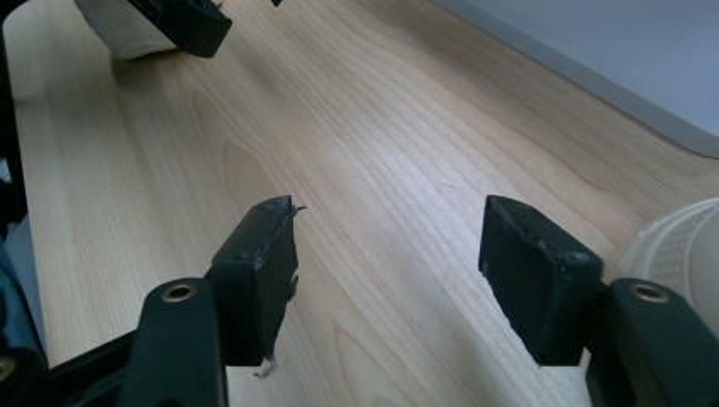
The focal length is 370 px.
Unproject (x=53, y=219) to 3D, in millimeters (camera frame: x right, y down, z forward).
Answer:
(-185, 9, 222)

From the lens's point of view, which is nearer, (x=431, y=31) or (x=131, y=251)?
(x=131, y=251)

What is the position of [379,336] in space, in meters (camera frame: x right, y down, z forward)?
(0.009, 0.054, 0.151)

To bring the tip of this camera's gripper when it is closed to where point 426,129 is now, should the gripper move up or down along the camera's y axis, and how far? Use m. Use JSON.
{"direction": "up", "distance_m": 0.047}

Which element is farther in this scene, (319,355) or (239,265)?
(319,355)

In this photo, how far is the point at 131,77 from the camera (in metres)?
0.270

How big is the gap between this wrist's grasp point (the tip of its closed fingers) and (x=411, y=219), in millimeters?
62

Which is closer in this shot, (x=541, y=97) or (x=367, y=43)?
(x=541, y=97)

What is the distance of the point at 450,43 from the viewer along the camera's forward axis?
21.7 cm

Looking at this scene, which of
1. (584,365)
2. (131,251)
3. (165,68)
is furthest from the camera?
(165,68)

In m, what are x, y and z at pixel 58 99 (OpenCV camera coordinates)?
(-0.227, -0.080, 0.277)

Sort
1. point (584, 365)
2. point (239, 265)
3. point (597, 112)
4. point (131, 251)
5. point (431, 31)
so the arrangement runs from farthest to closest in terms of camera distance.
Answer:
point (431, 31) > point (131, 251) > point (597, 112) > point (584, 365) > point (239, 265)

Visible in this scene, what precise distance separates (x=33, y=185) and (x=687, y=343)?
1.058 ft

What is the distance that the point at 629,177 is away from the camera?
0.159 m

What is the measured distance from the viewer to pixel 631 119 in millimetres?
171

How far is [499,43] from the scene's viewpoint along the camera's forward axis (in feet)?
0.688

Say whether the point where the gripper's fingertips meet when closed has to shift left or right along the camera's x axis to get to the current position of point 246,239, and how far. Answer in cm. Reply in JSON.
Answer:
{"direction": "left", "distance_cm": 3.3}

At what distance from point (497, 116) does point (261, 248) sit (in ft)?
0.506

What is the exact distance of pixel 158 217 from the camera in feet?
0.671

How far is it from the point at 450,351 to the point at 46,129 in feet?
1.010

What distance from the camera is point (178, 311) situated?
0.064 metres

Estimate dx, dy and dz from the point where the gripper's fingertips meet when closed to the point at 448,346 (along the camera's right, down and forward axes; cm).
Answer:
(2.7, 4.8, 3.2)

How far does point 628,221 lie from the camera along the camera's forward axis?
15.1cm

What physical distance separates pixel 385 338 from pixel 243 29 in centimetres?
23.5

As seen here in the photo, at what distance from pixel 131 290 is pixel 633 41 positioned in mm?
279

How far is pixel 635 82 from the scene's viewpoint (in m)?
0.168

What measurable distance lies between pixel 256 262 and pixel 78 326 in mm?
173
